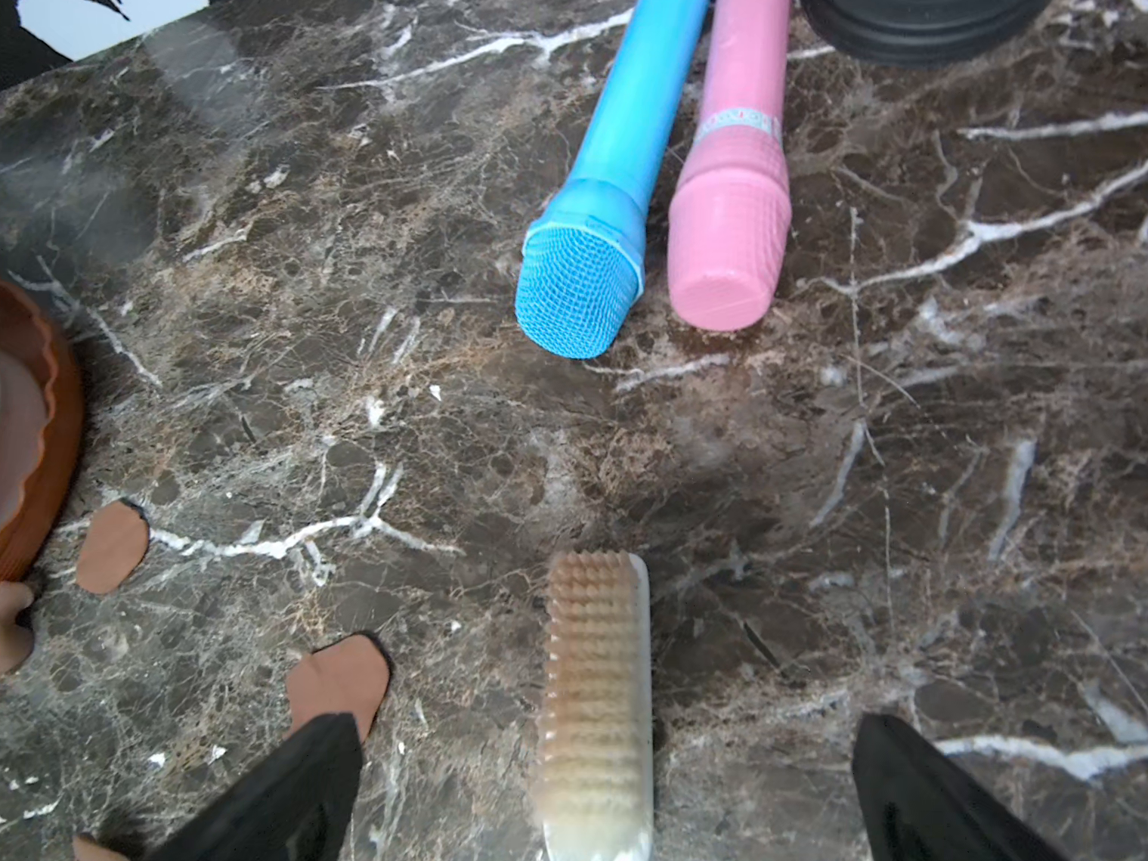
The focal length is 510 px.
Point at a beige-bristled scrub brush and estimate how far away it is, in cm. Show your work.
Location: (595, 684)
Edge pixels: (538, 718), (651, 718)
Span in the image = 651 − 538 = 113 px
True span ≈ 4.1 cm
Depth = focal length × true span ÷ span in the image = 510 × 4.1 ÷ 113 = 18.5 cm
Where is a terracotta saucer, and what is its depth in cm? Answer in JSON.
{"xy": [48, 449], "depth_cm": 25.0}
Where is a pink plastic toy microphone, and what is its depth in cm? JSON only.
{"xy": [737, 154], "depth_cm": 18.1}
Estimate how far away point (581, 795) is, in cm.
17.6
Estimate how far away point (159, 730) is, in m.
0.215
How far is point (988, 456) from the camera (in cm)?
18.0
